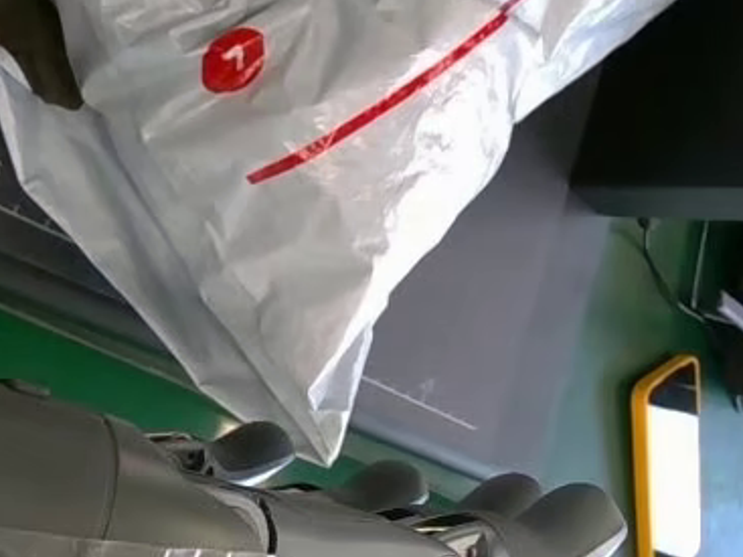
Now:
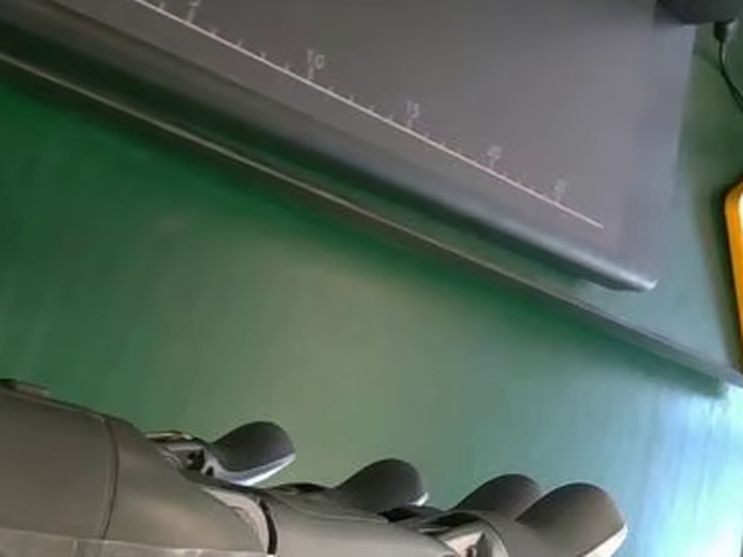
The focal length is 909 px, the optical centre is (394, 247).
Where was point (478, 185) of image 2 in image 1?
hidden
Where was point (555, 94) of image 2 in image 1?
[436, 286]
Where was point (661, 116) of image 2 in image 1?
[559, 310]
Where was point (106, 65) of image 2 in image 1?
out of view
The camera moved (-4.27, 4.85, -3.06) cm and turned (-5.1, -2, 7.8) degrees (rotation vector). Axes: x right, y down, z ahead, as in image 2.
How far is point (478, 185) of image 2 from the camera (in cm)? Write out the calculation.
Match in image 1: hidden, so can't triangulate
Depth ~ 37.6 cm
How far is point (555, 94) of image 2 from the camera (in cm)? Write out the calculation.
Match in image 1: (436, 286)
Lens distortion: small
With the camera's turn undone = (436, 286) rotated by (5.1, 2, -7.8) degrees = (467, 197)
Parallax in y = 197 - 94 = 103 px
Pixels from centre = 197 - 247 = -50 px
Depth = (focal length * move down - pixels from centre * move ahead) / parallax = (909 * 4.85 - (-50) * (-3.06)) / 103 = (4408.65 - 153) / 103 = 4255.65 / 103 = 41.3 cm
